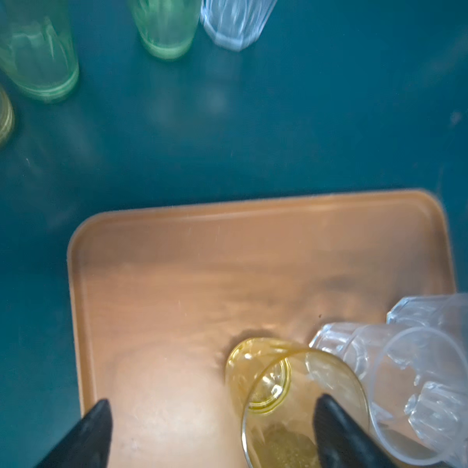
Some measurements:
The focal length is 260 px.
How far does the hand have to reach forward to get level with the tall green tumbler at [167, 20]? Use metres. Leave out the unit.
0.211
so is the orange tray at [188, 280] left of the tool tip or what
yes
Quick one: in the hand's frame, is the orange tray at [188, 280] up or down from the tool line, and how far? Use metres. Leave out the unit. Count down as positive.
0.039
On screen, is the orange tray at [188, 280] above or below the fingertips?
above
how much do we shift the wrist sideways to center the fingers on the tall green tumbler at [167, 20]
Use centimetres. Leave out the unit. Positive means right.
-3.4
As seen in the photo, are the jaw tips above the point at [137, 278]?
no
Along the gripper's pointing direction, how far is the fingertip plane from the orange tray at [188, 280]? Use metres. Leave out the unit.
0.145
